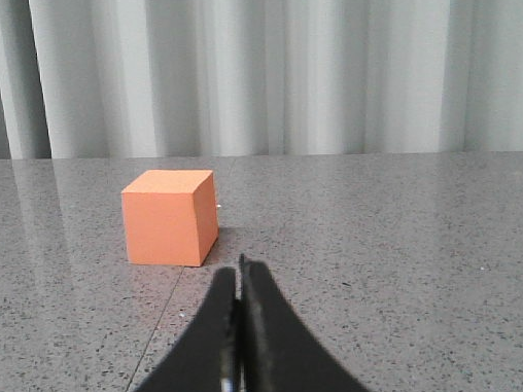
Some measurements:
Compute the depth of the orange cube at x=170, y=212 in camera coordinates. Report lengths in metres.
0.394
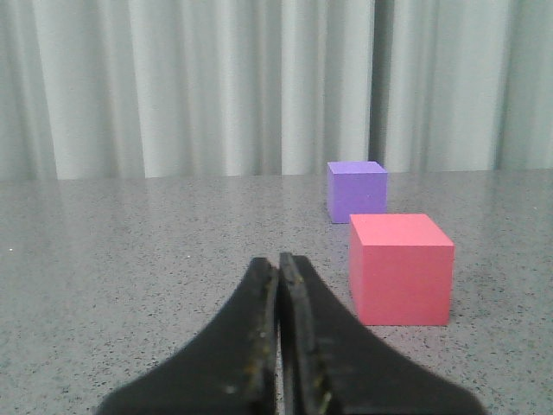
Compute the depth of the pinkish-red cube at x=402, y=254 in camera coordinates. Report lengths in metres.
0.280
